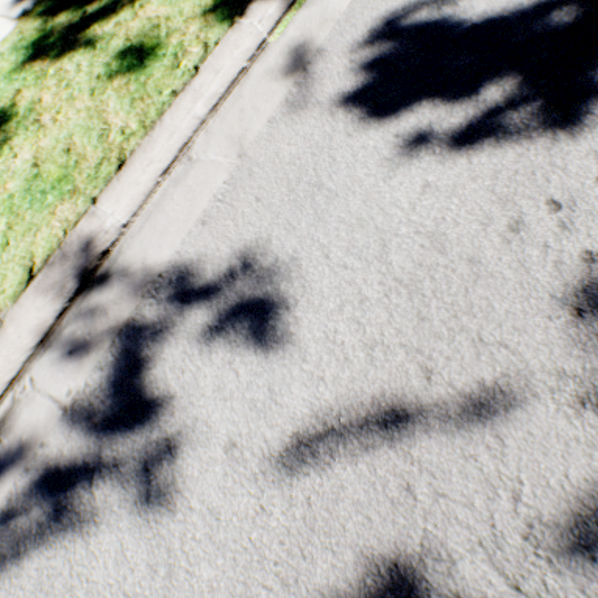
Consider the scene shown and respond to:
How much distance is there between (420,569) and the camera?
5.26ft

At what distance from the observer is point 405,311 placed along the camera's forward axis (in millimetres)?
1890

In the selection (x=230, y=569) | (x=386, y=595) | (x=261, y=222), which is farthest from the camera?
(x=261, y=222)

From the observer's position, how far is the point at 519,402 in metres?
1.65

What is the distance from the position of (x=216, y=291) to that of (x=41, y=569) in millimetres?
1188

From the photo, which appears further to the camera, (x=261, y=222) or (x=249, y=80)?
(x=249, y=80)

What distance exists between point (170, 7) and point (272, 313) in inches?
87.3

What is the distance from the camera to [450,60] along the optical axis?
7.33ft

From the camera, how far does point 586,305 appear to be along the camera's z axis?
1672 mm

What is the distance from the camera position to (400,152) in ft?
7.04

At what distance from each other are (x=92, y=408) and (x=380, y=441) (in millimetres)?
1229

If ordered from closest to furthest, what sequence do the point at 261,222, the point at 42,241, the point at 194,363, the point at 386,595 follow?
the point at 386,595, the point at 194,363, the point at 261,222, the point at 42,241

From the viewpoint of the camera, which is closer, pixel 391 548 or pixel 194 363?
pixel 391 548

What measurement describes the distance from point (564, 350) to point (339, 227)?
97 centimetres

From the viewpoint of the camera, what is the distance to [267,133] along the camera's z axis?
2.46m

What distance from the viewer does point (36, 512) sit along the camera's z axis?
214 centimetres

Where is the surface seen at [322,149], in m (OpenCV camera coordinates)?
(0.11, -0.72, 2.31)

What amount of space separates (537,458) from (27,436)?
79.5 inches

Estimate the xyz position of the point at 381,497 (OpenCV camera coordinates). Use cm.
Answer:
(27, 62, 171)

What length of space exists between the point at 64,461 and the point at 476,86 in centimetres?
238

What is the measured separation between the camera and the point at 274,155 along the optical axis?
2397mm

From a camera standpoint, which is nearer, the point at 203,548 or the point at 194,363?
the point at 203,548

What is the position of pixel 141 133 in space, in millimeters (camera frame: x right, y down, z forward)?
(-839, -893, 2611)
